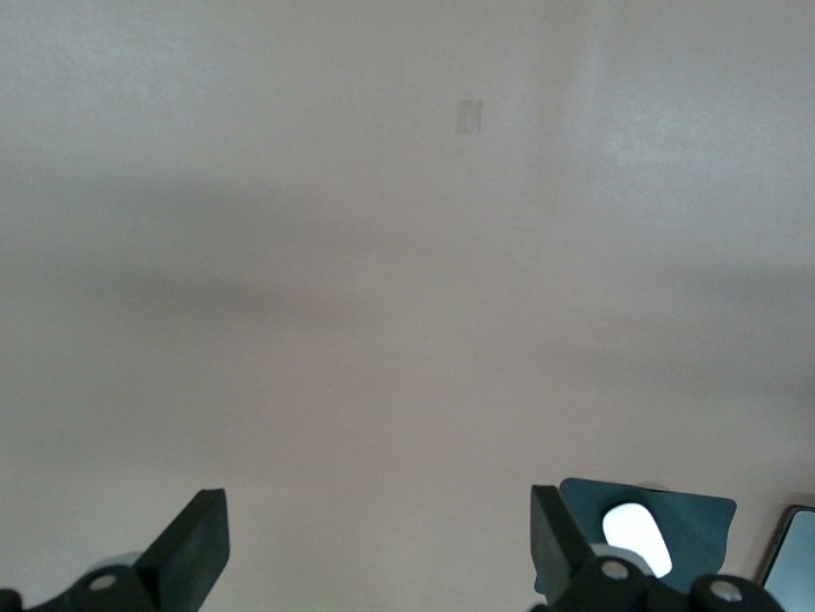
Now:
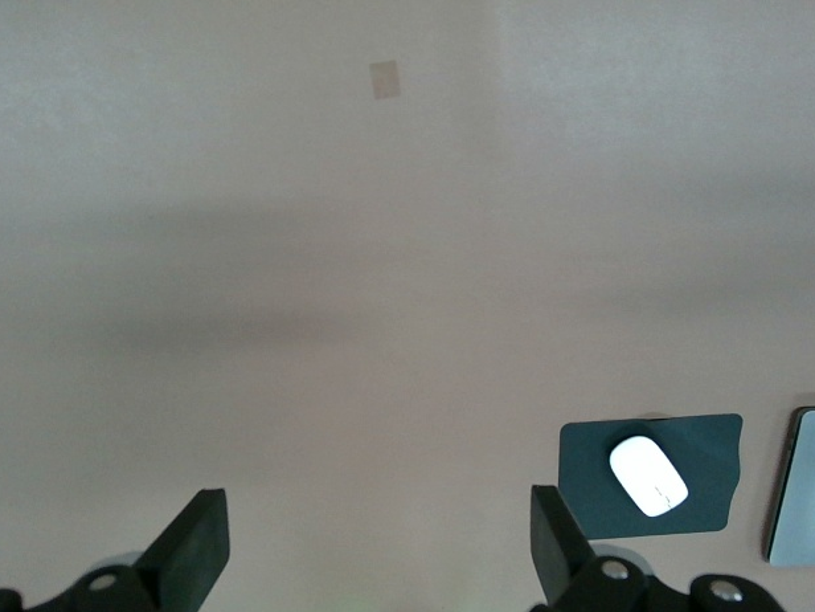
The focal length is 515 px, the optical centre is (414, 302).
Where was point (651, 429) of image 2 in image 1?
[648, 499]
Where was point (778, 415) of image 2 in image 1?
[771, 509]
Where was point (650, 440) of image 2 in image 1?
[645, 509]
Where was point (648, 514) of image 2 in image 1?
hidden
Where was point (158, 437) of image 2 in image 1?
[166, 414]
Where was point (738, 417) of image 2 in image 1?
[733, 504]
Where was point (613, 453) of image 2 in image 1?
[607, 515]
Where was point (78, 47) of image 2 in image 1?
[184, 26]
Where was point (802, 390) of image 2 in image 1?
[796, 489]
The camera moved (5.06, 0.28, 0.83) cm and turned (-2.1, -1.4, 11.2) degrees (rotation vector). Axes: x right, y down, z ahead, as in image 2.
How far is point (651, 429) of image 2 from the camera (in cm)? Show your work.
Match in image 1: (648, 499)
Lens distortion: small
Without the rotation = (648, 499) rotated by (2.1, 1.4, -11.2) degrees = (693, 430)
Parallax in x = 693 - 651 = 42 px
Pixels from centre = 693 - 414 = 279 px
Depth = (focal length · move right - pixels from centre · move ahead) / parallax = (515 · 5.06 - 279 · 0.83) / 42 = (2605.9 - 231.57) / 42 = 2374.33 / 42 = 56.5 cm
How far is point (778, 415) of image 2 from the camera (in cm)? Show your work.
Match in image 1: (771, 509)
Lens distortion: small
Without the rotation = (771, 509) rotated by (2.1, 1.4, -11.2) degrees = (818, 417)
Parallax in x = 818 - 778 = 40 px
Pixels from centre = 818 - 414 = 404 px
Depth = (focal length · move right - pixels from centre · move ahead) / parallax = (515 · 5.06 - 404 · 0.83) / 40 = (2605.9 - 335.32) / 40 = 2270.58 / 40 = 56.8 cm
